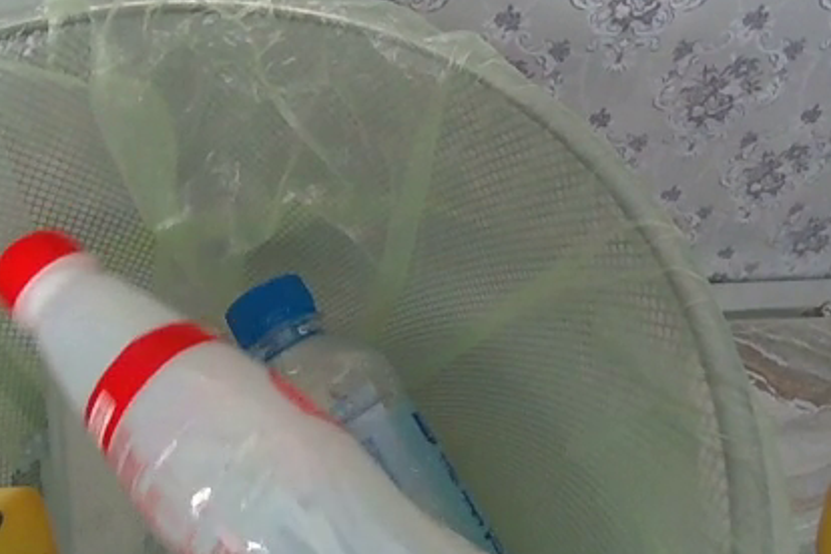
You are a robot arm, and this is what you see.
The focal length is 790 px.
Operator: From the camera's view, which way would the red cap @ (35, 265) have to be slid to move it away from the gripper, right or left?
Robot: left
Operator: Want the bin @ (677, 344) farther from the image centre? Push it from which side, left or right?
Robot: left
